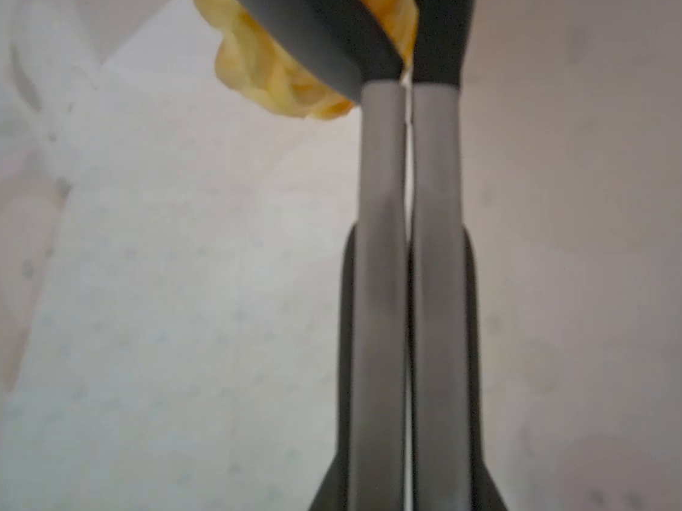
The actual distance between the spot at (487,461) and the spot at (332,495) is close to 0.149 m.
The spot at (487,461) appears at a camera distance of 0.194 m.
The distance from the camera to the spot at (458,66) comes out to 0.067 m.
The vector from the spot at (347,435) to the spot at (458,66) has a length of 0.062 m.
The distance from the camera to the spot at (332,495) is 0.075 m.
